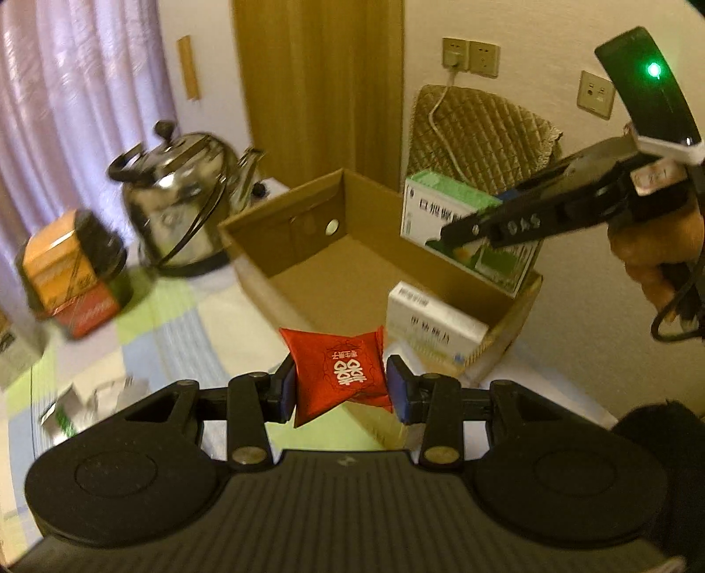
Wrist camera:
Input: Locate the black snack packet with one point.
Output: Not in frame
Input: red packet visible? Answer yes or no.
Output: Yes
